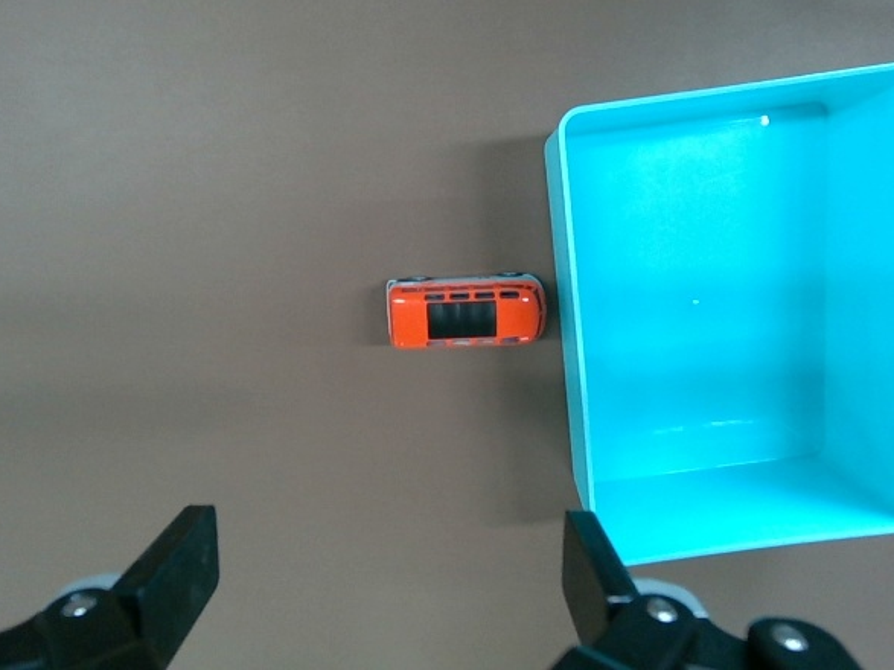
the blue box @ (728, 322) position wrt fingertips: Right by 259 mm, up by 9 mm and forward by 326 mm.
